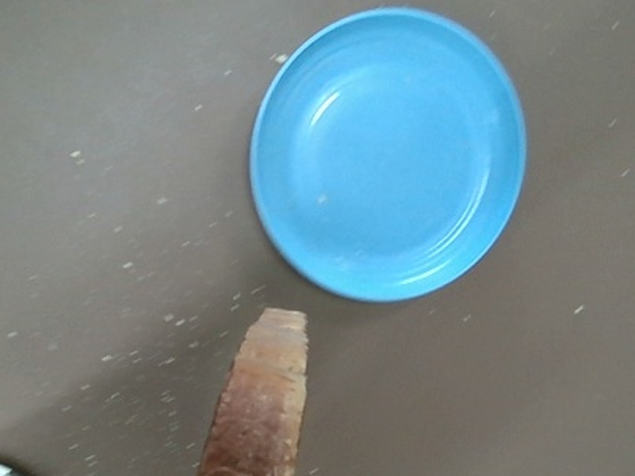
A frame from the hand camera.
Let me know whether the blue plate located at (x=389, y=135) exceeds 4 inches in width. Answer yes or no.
yes

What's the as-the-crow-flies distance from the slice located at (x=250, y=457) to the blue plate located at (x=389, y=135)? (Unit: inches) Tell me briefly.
About 14.4 inches apart.

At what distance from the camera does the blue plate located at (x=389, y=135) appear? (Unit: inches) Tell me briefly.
Estimated at 17.4 inches.

